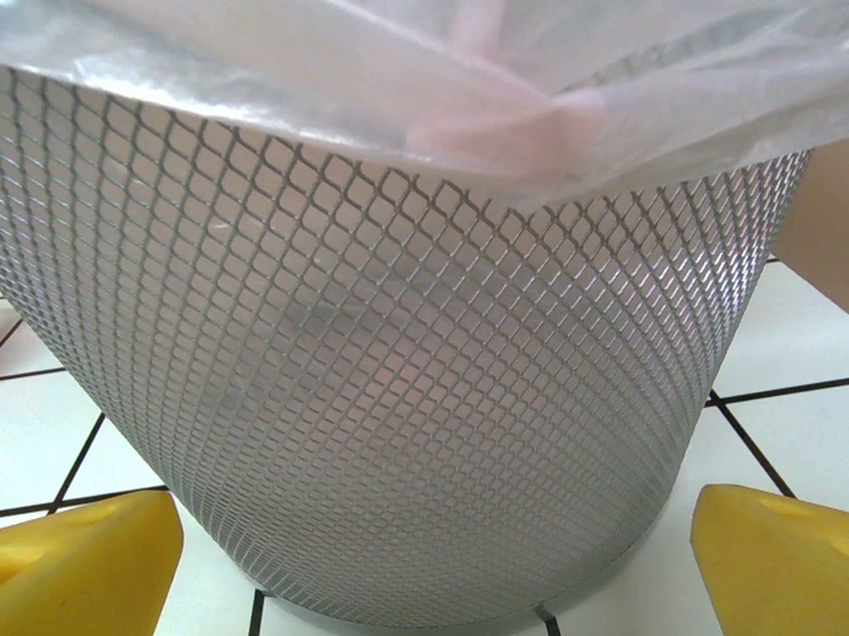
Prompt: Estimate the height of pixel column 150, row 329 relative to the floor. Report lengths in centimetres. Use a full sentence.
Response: Measured up from the floor, pixel column 150, row 329 is at 13.8 centimeters.

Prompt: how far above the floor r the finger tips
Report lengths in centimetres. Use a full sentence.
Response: The tool tip's height over the floor is 10.1 centimeters.

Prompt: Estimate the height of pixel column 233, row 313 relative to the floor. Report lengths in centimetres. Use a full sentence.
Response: Pixel column 233, row 313 is 14.1 centimeters above the floor.

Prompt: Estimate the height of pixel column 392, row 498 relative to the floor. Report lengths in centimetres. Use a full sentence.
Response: Pixel column 392, row 498 is 9.1 centimeters above the floor.

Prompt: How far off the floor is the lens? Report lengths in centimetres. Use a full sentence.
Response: The lens's height over the floor is 18.4 centimeters.

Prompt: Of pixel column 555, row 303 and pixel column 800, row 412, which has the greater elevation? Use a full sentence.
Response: Of pixel column 555, row 303 and pixel column 800, row 412, pixel column 555, row 303 is higher.

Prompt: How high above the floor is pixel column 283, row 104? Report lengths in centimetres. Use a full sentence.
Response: Measured up from the floor, pixel column 283, row 104 is at 17.0 centimeters.

